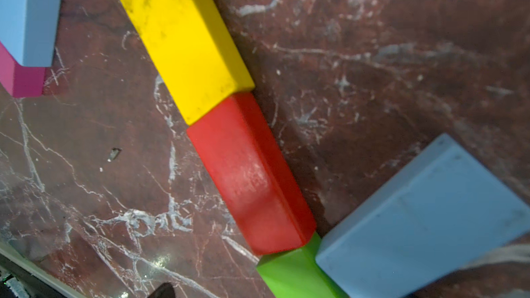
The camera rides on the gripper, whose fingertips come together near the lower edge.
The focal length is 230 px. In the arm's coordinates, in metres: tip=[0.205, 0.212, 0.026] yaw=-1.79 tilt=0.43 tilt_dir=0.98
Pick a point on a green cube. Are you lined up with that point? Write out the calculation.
Green cube: at (306, 291)
Spot straight below the gripper: (285, 284)
Error right in the image ≈ 0.010 m
Error up in the image ≈ 0.000 m
Image right, in the arm's axes = (cos(yaw), sin(yaw)) = (cos(-1.79), sin(-1.79)) = (-0.217, -0.976)
Image up, in the arm's axes = (-sin(yaw), cos(yaw)) = (0.976, -0.217)
Move = error right × image right + error up × image up = 0.010 × (-0.217, -0.976) + 0.000 × (0.976, -0.217) = (-0.002, -0.010) m
New position = tip + move = (0.205, 0.212) + (-0.002, -0.010) = (0.203, 0.202) m
Distance to move = √((-0.002)² + (-0.010)²) = 0.010 m
Lined up (within 0.02 m)? 0.010 < 0.02, so yes
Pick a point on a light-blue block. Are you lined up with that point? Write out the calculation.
Light-blue block: at (443, 213)
Spot straight below the gripper: (285, 284)
Error right in the image ≈ 0.049 m
Error up in the image ≈ 0.045 m
Image right, in the arm's axes = (cos(yaw), sin(yaw)) = (cos(-1.79), sin(-1.79)) = (-0.217, -0.976)
Image up, in the arm's axes = (-sin(yaw), cos(yaw)) = (0.976, -0.217)
Move = error right × image right + error up × image up = 0.049 × (-0.217, -0.976) + 0.045 × (0.976, -0.217) = (0.033, -0.058) m
New position = tip + move = (0.205, 0.212) + (0.033, -0.058) = (0.238, 0.154) m
Distance to move = √(0.033² + (-0.058)²) = 0.067 m
Lined up (within 0.02 m)? 0.067 ≥ 0.02, so no
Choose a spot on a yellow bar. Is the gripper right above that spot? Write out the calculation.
Yellow bar: at (168, 2)
Spot straight below the gripper: (285, 284)
Error right in the image ≈ -0.044 m
Error up in the image ≈ 0.104 m
Image right, in the arm's axes = (cos(yaw), sin(yaw)) = (cos(-1.79), sin(-1.79)) = (-0.217, -0.976)
Image up, in the arm's axes = (-sin(yaw), cos(yaw)) = (0.976, -0.217)
Move = error right × image right + error up × image up = -0.044 × (-0.217, -0.976) + 0.104 × (0.976, -0.217) = (0.111, 0.020) m
New position = tip + move = (0.205, 0.212) + (0.111, 0.020) = (0.316, 0.232) m
Distance to move = √(0.111² + 0.020²) = 0.113 m
Lined up (within 0.02 m)? 0.113 ≥ 0.02, so no
